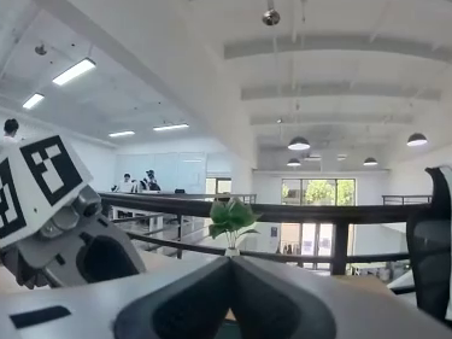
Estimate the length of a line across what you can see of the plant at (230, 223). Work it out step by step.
True size ≈ 12.5 cm
Edges: (212, 223), (253, 223)
Size in pixels = 253 - 212 = 41 px
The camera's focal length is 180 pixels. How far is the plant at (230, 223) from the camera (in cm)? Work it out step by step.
Distance = focal length * true size / size in pixels = 180 * 12.5 / 41 = 54.9 cm
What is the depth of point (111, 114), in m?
5.34
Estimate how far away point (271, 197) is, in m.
6.02
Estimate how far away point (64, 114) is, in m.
4.27
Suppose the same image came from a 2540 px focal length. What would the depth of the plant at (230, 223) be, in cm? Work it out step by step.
Distance = focal length * true size / size in pixels = 2540 * 12.5 / 41 = 774.4 cm
